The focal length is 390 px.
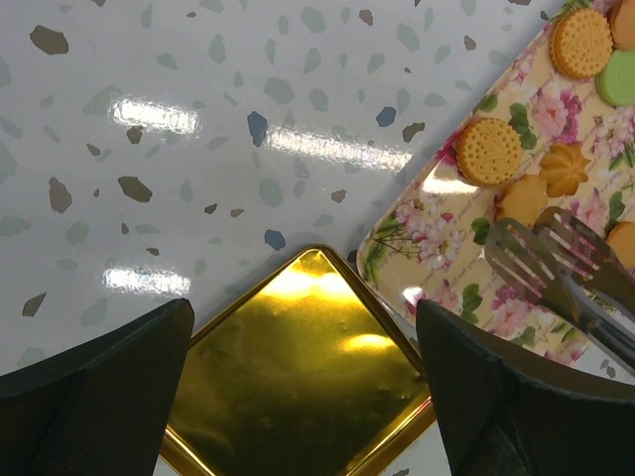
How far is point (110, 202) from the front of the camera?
0.234m

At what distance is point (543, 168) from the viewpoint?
295mm

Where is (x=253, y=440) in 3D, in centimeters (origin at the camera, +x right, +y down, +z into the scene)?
(-5.1, 14.5, 27.8)

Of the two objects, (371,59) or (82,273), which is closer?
(82,273)

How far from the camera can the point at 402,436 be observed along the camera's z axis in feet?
0.989

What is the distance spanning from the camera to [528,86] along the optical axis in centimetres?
28.4

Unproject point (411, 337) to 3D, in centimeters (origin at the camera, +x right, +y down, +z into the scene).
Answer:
(6.7, 7.4, 29.7)

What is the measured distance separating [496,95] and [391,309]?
17.4 centimetres

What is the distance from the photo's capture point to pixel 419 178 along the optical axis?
275mm

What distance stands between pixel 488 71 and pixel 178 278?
26.2cm

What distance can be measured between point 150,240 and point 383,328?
17.3 cm

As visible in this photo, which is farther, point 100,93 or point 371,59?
point 371,59

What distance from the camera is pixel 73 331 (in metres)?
0.240

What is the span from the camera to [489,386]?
0.085 meters

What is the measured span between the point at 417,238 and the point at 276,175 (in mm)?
111

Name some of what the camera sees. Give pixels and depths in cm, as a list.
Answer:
- gold lid (299, 368): 27.7 cm

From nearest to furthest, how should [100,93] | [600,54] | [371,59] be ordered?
[100,93], [371,59], [600,54]

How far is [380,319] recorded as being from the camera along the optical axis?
0.285 m
